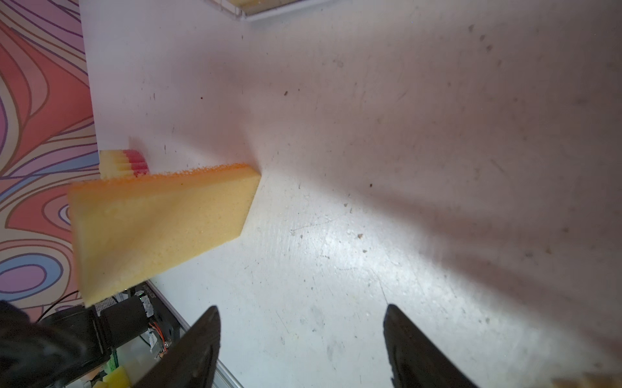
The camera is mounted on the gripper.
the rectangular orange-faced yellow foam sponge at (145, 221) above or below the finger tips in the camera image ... above
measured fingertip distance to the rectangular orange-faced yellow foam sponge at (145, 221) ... 10.4 centimeters
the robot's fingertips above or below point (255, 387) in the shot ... above
